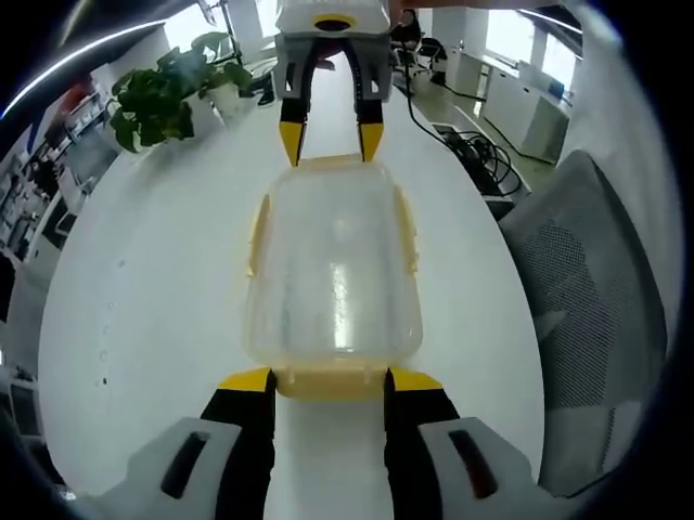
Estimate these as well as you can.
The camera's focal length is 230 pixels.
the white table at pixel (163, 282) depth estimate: 24.9 cm
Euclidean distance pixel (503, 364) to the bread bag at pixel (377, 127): not in frame
